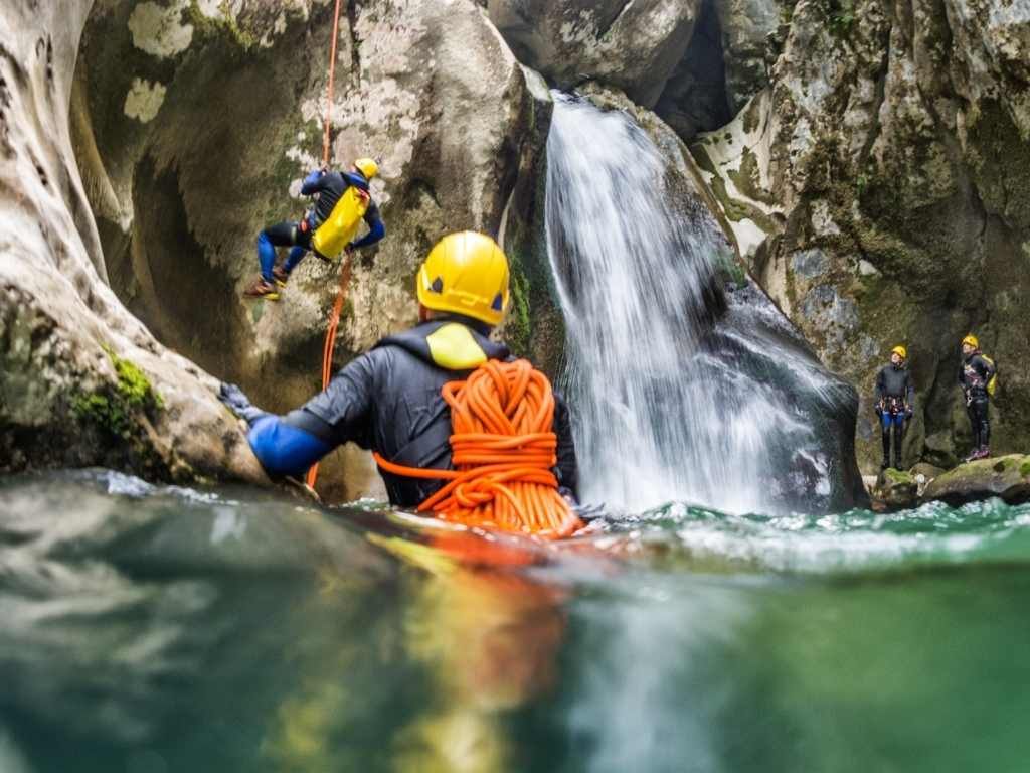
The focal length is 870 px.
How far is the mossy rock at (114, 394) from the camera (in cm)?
259.4
